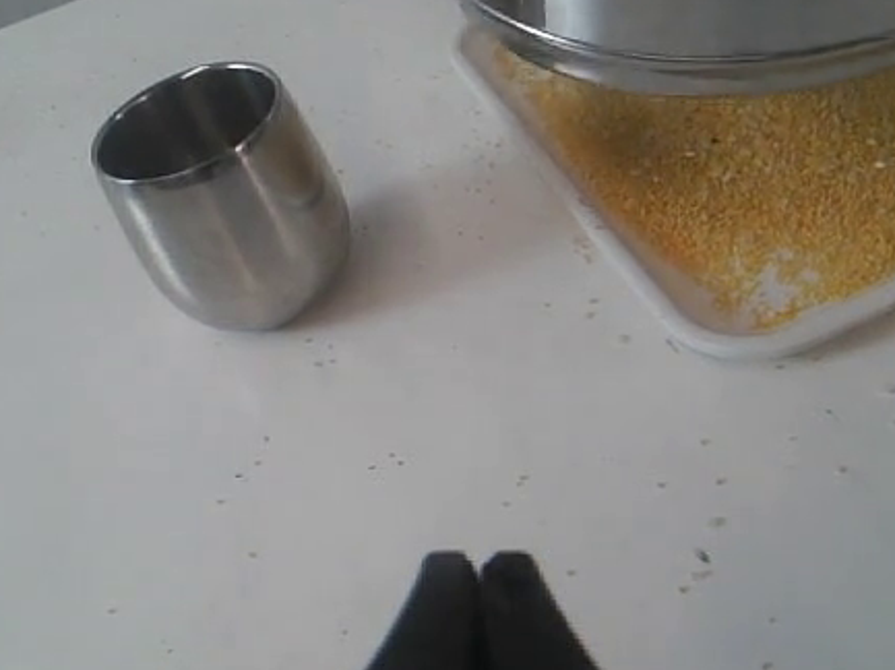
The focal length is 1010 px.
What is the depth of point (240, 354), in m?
0.367
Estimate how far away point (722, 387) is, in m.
0.301
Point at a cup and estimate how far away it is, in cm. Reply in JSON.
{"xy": [220, 195], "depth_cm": 32.0}
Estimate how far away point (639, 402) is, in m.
0.304
